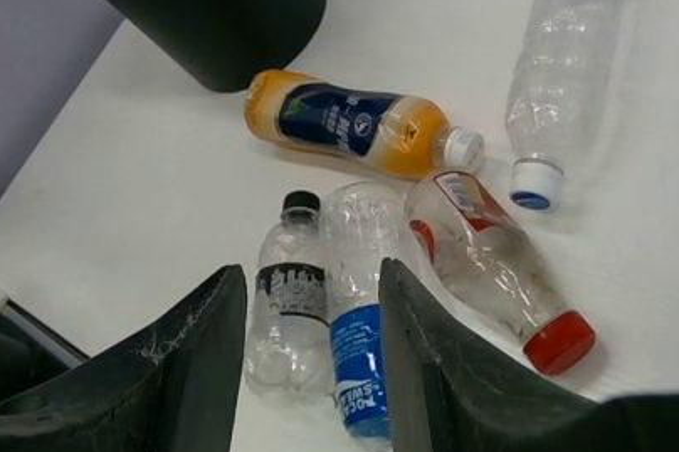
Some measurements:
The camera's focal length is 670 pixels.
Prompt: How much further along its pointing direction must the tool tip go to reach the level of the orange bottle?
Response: Around 10.0 inches.

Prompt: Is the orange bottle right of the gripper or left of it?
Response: Right.

